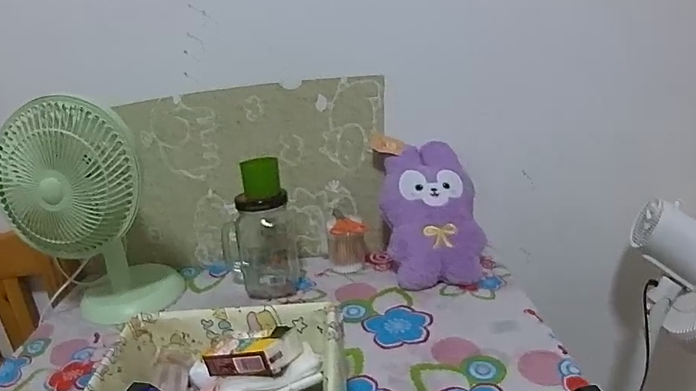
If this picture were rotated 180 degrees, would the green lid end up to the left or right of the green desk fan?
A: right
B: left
B
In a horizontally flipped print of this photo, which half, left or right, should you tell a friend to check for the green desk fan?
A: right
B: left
A
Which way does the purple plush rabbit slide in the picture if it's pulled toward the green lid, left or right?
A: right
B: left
B
